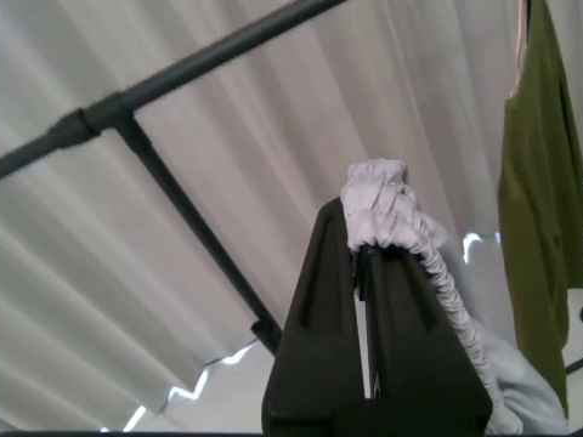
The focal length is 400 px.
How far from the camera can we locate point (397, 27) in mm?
1144

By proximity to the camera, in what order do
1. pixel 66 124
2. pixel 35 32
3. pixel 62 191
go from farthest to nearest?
pixel 62 191
pixel 35 32
pixel 66 124

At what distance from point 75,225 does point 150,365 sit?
0.611 m

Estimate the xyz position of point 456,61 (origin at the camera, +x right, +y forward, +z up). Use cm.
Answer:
(51.4, 120.7, 49.3)

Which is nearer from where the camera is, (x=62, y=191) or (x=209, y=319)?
(x=62, y=191)

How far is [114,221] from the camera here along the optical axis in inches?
49.73

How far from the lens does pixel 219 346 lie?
160.2 centimetres

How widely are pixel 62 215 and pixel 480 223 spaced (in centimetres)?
145.6

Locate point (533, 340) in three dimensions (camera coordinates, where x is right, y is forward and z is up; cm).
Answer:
(31.7, 49.8, -16.0)

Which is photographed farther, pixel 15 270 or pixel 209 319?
pixel 209 319

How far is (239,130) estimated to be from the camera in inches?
48.70

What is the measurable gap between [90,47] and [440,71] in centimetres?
98.1

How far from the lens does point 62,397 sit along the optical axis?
4.809 feet

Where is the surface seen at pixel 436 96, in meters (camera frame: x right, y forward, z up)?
(0.469, 1.255, 0.396)

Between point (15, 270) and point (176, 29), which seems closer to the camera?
point (176, 29)

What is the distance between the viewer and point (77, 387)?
1.465 m

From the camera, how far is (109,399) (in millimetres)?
1529

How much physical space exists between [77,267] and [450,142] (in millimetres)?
1297

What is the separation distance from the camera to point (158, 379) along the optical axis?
1552 millimetres

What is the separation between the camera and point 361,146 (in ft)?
4.320

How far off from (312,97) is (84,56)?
0.612 meters

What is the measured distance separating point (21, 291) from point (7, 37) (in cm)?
73.9

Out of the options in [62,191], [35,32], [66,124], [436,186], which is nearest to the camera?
[66,124]
